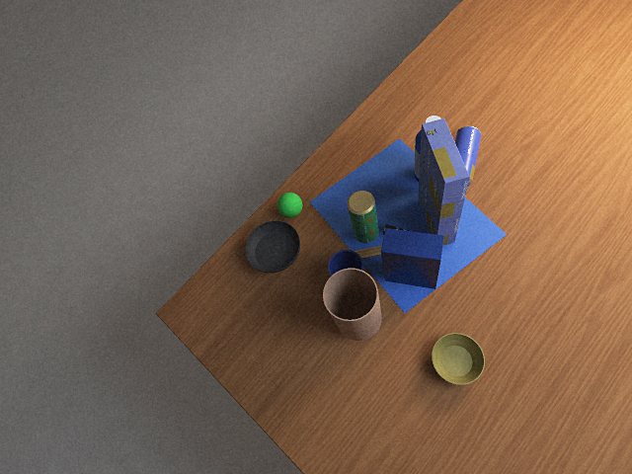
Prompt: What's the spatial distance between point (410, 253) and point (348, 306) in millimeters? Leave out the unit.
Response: 198

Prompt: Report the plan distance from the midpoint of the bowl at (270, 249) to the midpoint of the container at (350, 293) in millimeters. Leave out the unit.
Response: 237

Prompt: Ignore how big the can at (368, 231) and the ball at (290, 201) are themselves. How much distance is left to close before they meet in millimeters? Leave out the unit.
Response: 127

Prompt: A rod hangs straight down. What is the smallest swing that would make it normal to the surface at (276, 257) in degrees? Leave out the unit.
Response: 0

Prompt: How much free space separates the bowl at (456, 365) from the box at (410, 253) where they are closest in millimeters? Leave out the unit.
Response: 95

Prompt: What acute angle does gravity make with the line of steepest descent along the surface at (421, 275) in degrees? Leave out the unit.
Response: 0

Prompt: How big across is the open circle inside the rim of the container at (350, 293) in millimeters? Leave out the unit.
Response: 88

